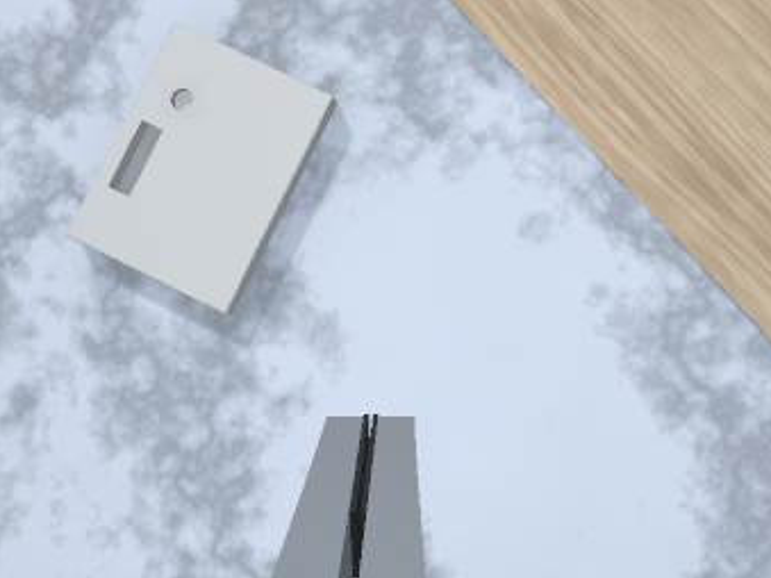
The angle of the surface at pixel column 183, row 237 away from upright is 90 deg.
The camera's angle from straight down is 6 deg.
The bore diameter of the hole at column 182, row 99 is 0.7 cm.
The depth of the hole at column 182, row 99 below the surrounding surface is 0.3 cm.
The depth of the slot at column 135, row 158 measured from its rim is 0.6 cm.
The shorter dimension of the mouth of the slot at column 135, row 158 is 0.8 cm.
